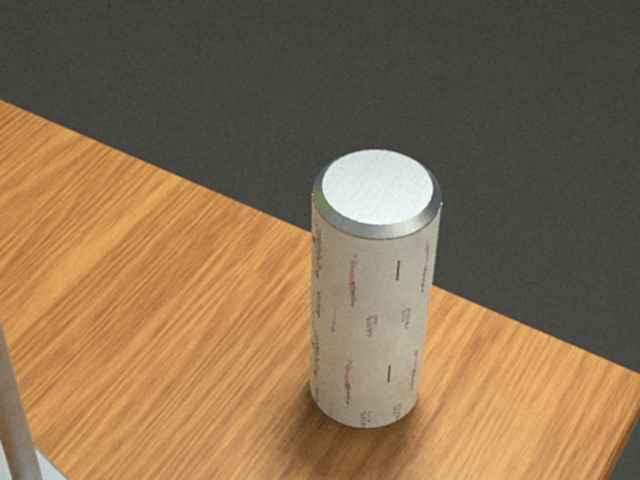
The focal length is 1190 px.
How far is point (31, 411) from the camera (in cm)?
56.9
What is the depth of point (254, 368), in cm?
59.0
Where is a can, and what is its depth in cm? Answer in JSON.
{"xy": [371, 285], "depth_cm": 49.0}
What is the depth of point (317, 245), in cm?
49.6
